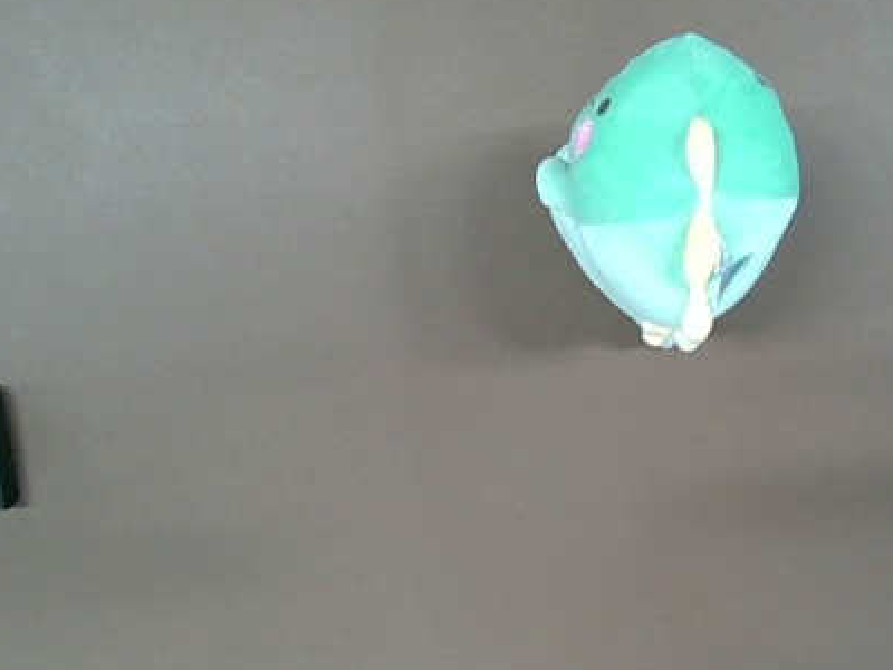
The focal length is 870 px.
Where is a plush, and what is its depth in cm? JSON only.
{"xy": [670, 188], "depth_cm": 35.5}
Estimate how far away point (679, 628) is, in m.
0.60
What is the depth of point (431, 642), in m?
0.60
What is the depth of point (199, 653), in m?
0.60
